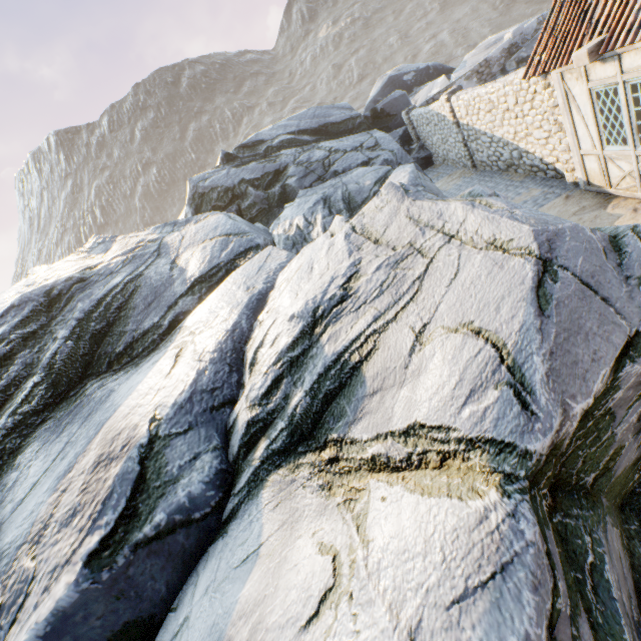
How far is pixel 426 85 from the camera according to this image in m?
23.8

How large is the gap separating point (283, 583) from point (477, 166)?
15651mm

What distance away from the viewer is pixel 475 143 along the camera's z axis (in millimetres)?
12672

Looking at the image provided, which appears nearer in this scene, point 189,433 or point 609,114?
point 189,433

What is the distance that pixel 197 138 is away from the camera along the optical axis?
77438 mm

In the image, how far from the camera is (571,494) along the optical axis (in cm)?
245

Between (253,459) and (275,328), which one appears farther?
(275,328)

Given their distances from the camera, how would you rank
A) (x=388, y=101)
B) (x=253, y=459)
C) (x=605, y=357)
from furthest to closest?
(x=388, y=101), (x=253, y=459), (x=605, y=357)

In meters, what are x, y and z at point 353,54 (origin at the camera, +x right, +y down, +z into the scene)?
(6.57, -53.67, 64.69)

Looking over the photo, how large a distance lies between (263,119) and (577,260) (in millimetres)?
81538

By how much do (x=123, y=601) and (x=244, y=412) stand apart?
2322mm

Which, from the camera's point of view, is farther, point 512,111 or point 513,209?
point 512,111

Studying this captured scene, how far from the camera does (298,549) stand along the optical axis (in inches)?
112

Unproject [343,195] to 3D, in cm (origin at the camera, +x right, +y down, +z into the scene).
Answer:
(85, -470, 1209)

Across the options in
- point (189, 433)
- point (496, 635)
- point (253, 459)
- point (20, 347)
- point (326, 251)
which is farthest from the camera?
point (20, 347)

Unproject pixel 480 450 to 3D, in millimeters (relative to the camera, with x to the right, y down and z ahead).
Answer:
(1129, 917, 2266)

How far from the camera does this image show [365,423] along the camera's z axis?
10.5 feet

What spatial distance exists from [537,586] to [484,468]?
69 cm

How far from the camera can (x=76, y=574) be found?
3.29m

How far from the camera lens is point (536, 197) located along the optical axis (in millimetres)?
9188

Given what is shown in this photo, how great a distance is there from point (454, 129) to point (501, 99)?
387cm

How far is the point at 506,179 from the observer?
444 inches

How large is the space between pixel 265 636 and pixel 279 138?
2115 cm
